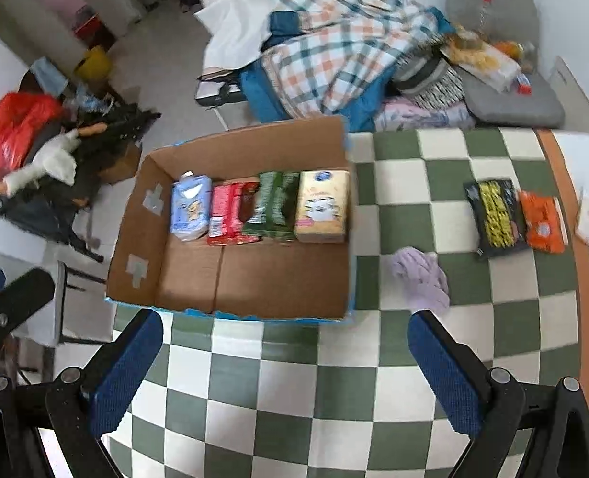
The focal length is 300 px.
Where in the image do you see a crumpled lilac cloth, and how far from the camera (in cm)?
(423, 281), 33.0 cm

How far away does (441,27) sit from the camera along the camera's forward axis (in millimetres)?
725

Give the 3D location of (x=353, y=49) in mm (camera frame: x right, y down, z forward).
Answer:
(192, -593, 779)

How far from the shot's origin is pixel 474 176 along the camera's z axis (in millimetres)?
391

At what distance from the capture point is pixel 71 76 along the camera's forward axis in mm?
2371

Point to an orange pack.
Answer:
(543, 223)

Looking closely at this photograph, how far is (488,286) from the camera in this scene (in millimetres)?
337

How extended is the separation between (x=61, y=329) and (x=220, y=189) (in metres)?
1.174

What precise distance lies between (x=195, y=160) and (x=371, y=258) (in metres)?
0.317

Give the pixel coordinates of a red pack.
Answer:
[229,214]

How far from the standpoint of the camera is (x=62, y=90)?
1521mm

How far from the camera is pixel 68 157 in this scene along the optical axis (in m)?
1.218

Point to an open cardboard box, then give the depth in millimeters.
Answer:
(282,285), 409 millimeters

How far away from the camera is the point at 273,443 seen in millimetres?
341

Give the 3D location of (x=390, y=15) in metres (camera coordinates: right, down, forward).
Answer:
(0.346, -0.771, 0.768)

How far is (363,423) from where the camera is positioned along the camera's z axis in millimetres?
323

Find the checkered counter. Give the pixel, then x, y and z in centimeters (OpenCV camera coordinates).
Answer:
(287, 419), at (-0.8, 24.8, 35.0)

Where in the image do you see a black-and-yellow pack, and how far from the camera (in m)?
[497,214], 0.345 m

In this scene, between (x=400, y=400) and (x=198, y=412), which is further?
(x=198, y=412)

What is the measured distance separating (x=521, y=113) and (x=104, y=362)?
111.7 centimetres

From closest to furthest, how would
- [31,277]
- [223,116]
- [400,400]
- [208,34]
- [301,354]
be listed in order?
[31,277]
[400,400]
[301,354]
[223,116]
[208,34]

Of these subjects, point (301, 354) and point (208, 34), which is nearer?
point (301, 354)

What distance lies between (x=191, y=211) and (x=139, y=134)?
1777 mm
